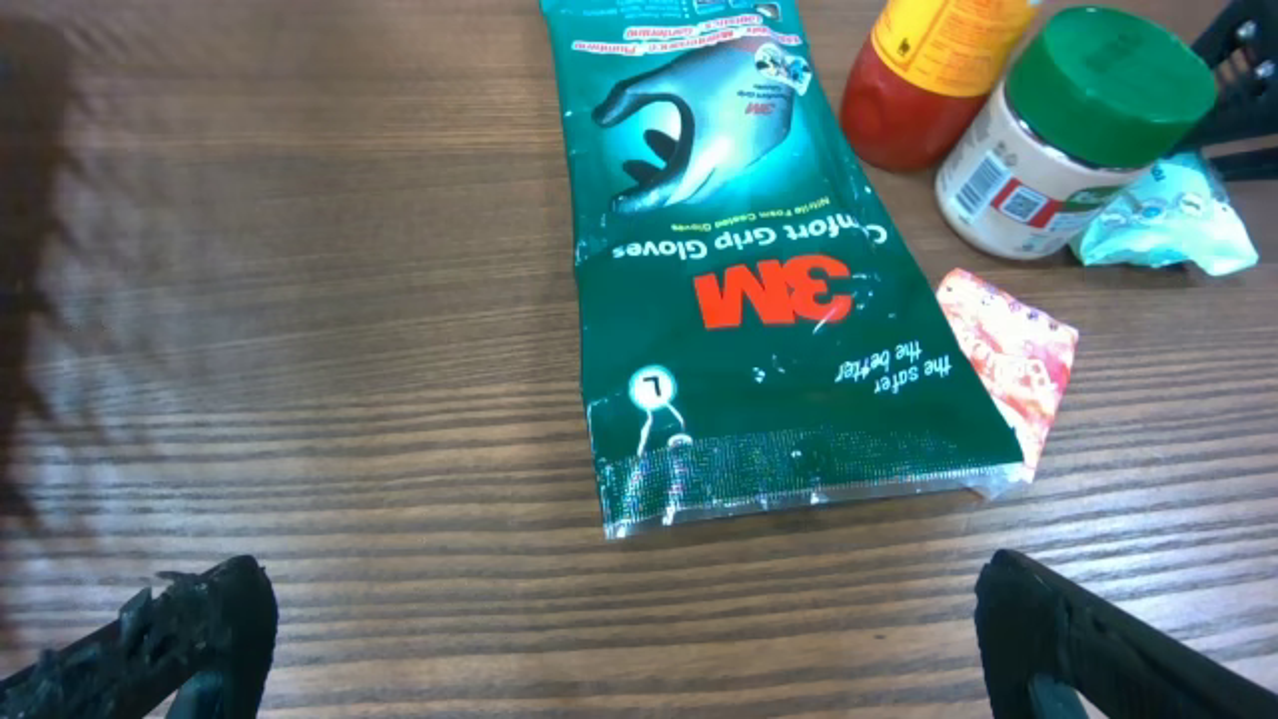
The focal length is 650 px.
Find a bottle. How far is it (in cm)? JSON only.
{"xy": [1107, 92], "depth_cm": 23.1}
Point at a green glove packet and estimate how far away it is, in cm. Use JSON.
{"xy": [783, 392], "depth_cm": 22.0}
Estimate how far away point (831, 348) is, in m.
0.23
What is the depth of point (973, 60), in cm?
26.5
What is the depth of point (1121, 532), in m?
0.24
